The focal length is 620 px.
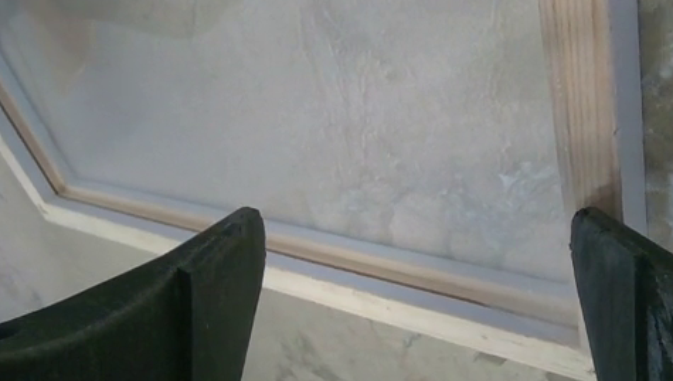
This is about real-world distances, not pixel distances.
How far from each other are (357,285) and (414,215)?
0.046 meters

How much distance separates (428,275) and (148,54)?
140 millimetres

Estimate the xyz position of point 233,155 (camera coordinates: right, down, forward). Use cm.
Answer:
(-4.1, -1.5, 26.0)

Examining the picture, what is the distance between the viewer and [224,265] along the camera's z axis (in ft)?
0.404

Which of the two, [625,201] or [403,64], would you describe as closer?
[625,201]

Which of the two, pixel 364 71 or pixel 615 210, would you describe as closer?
pixel 615 210

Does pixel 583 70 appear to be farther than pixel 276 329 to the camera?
No

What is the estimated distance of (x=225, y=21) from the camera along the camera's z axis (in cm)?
21.4

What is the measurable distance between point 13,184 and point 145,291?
398 millimetres

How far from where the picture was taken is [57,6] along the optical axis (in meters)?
0.271

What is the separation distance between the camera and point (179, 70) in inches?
9.73

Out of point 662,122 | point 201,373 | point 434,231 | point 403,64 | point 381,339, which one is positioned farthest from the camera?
point 381,339

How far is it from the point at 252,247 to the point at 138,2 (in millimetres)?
137

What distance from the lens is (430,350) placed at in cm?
25.9

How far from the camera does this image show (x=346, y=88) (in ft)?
0.650

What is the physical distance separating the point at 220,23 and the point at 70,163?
0.184 m

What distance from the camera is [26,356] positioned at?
6.7cm

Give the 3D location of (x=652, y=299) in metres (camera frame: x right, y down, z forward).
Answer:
(0.050, 0.018, 0.093)

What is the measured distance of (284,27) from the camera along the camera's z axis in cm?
19.8

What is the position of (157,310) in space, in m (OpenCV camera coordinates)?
(-0.025, 0.017, 0.095)

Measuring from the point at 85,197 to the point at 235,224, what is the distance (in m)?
0.252

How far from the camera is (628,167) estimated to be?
0.464ft

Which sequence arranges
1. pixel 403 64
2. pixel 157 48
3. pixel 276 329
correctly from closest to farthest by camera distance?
pixel 403 64 < pixel 157 48 < pixel 276 329
